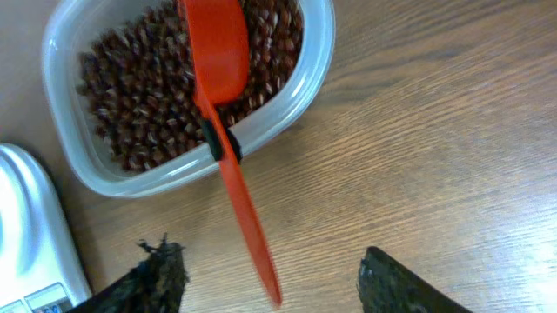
If you compare the bright orange-red plastic scoop and the scale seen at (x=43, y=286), the one nearest the gripper jaws is the bright orange-red plastic scoop.
